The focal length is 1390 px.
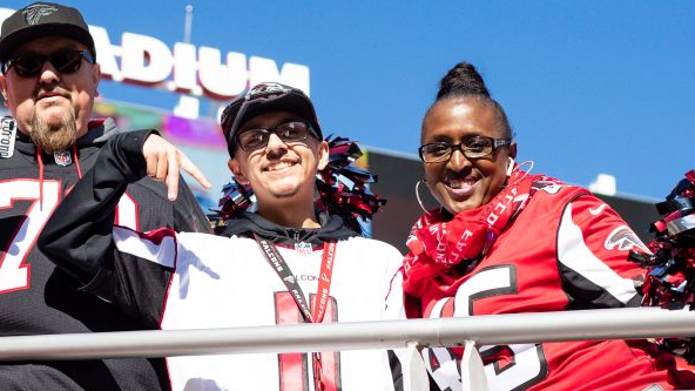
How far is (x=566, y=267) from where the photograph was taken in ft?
11.8

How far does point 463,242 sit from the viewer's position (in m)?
3.67

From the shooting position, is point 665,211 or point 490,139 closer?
point 665,211

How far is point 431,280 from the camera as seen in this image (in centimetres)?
376

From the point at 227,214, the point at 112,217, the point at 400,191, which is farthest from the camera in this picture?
the point at 400,191

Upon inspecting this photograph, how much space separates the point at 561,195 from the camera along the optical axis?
12.2ft

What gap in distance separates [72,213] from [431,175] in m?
1.08

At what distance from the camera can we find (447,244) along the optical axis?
3.68 meters

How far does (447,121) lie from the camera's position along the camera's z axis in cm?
393

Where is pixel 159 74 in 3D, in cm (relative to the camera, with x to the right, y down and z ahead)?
(-342, -220, 2518)

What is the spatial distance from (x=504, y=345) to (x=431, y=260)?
0.38 m

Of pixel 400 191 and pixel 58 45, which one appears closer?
pixel 58 45

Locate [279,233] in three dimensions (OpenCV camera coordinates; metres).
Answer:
(-0.18, 0.10, 3.80)

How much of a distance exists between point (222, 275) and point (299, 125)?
502 millimetres

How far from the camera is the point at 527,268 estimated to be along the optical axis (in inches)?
143

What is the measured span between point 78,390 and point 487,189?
4.07 ft

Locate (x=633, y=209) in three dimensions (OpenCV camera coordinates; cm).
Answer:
(461, 24, 2311)

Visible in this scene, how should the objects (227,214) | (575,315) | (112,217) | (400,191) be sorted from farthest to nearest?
1. (400,191)
2. (227,214)
3. (112,217)
4. (575,315)

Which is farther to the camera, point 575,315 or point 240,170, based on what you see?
point 240,170

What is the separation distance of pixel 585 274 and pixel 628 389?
305mm

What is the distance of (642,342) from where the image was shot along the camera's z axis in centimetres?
362

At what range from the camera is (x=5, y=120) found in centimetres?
383

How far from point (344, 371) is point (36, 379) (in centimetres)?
79
